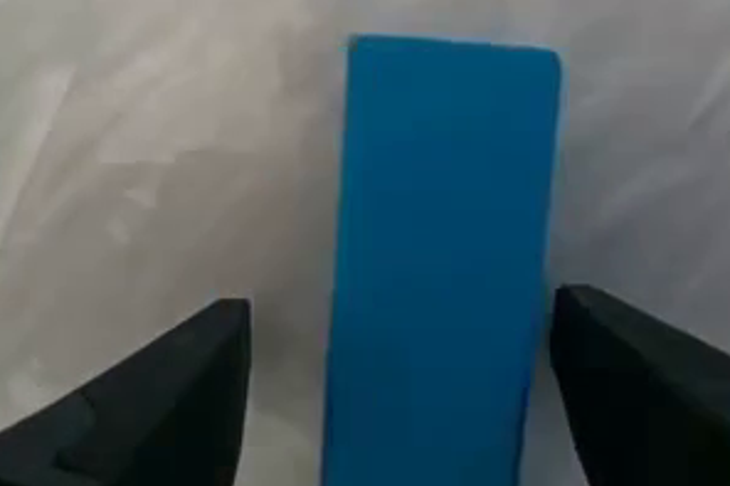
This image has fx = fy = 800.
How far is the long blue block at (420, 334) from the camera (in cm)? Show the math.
Physical size ≈ 2.4 cm
Edge pixels: (330, 328), (539, 342)
Apparent size = sqrt((539 - 330)^2 + (342 - 328)^2) = 209 px
Depth = focal length * physical size / apparent size = 800 * 2.4 / 209 = 9.2 cm
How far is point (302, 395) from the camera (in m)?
0.11
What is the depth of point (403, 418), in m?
0.10
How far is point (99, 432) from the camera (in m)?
0.06
